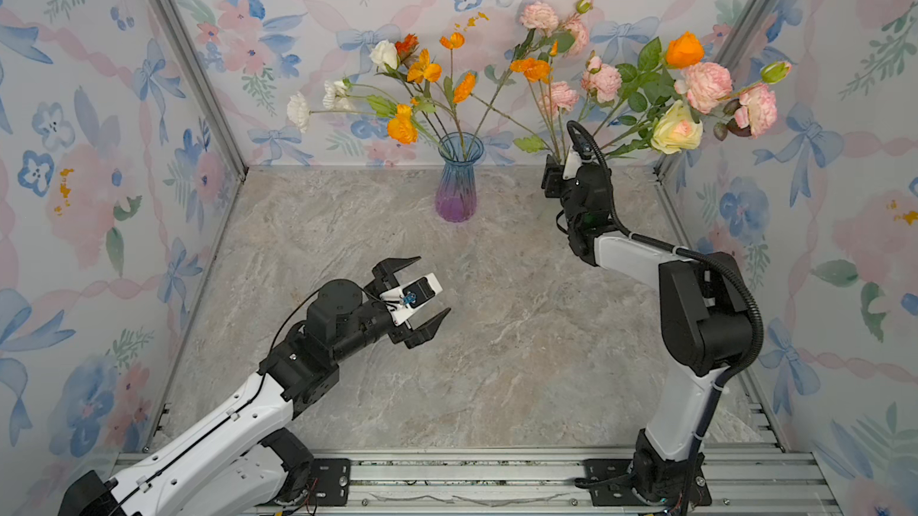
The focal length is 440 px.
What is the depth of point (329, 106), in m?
0.801
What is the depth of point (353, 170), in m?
1.231
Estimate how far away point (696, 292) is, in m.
0.536
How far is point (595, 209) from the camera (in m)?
0.764
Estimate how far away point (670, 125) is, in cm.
64.3
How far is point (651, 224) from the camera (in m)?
1.119
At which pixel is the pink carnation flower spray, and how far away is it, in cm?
(573, 38), 91.0 cm
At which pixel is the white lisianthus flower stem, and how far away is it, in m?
(340, 94), 0.813 m
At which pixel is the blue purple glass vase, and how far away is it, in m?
(456, 202), 1.083 m
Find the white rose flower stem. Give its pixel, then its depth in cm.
(385, 54), 83.8 cm
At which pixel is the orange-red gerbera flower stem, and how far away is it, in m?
(405, 50), 0.883 m
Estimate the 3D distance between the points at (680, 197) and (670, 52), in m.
0.549
